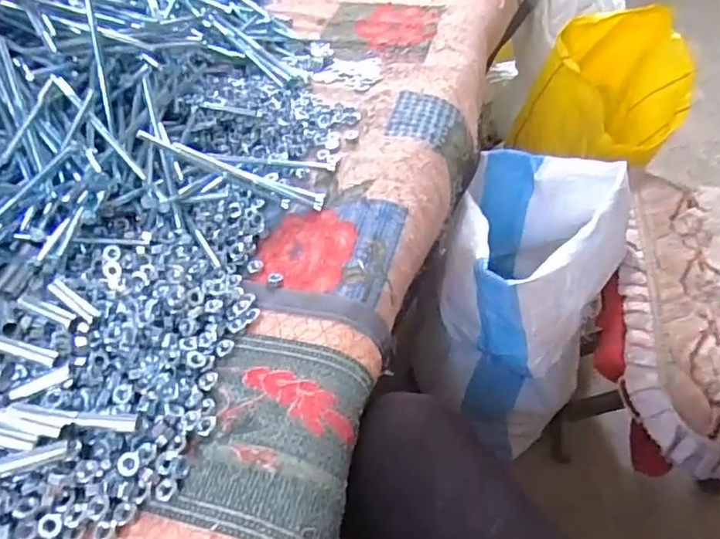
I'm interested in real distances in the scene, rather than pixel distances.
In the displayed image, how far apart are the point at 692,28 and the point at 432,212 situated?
1691 millimetres

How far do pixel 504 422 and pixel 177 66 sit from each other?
66.8 cm

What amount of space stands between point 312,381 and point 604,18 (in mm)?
828

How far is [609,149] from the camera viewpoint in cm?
88.6

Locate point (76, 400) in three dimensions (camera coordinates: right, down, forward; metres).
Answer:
(-0.192, 0.089, 0.377)

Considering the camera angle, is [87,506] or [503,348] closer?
[87,506]

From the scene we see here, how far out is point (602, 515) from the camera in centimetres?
86.1

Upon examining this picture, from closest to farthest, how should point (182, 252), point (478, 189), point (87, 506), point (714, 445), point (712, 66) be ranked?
1. point (87, 506)
2. point (182, 252)
3. point (714, 445)
4. point (478, 189)
5. point (712, 66)

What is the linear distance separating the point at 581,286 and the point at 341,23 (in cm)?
46.4

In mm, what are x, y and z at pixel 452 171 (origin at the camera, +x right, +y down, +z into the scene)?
(100, -107, 610)

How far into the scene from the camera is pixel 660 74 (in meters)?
0.92

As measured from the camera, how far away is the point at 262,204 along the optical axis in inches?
21.16

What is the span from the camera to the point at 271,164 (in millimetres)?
565

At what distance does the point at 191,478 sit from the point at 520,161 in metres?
0.58

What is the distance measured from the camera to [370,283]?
0.46 metres

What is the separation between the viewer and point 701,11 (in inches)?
67.95

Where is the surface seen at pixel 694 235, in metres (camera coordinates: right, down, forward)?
(0.467, -0.047, 0.783)

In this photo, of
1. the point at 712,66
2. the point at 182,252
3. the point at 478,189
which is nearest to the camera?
the point at 182,252

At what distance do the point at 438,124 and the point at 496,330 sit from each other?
245mm

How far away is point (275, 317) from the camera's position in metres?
0.44

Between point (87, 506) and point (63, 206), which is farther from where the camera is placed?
point (63, 206)

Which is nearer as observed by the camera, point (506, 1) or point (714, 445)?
point (714, 445)

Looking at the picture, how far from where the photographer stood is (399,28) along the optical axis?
0.74m
